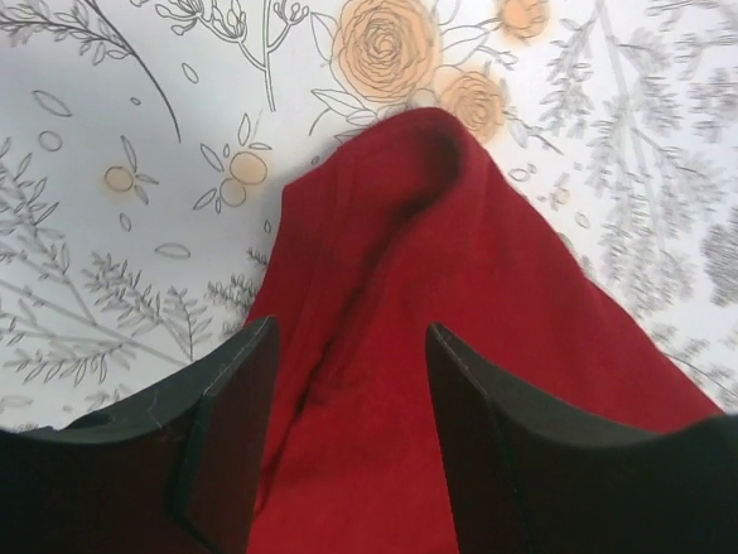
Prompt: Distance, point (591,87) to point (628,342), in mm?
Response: 119 millimetres

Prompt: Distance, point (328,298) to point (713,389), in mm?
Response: 230 millimetres

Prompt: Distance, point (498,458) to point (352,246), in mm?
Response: 114 millimetres

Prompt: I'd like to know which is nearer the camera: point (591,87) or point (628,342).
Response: point (591,87)

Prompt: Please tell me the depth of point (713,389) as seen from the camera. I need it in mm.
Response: 276 millimetres

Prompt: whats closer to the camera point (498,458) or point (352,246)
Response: point (498,458)

